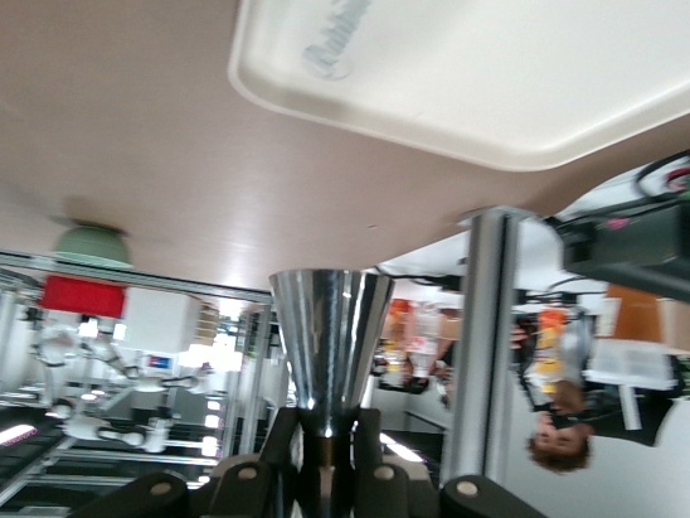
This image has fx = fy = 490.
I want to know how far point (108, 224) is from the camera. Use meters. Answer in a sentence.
Point (108, 224) sits about 0.843 metres away.

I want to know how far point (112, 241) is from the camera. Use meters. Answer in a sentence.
Point (112, 241) sits about 0.885 metres away.

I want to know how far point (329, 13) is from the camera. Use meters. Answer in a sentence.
Point (329, 13) sits about 0.226 metres away.

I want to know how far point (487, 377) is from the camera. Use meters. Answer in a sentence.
Point (487, 377) sits about 0.445 metres away.

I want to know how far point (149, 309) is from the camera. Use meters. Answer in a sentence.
Point (149, 309) sits about 2.322 metres away.

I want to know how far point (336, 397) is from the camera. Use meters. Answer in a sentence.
Point (336, 397) sits about 0.141 metres away.

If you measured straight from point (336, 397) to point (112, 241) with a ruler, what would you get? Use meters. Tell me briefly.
0.854 metres

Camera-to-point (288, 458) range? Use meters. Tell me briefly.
Close to 0.133 metres.

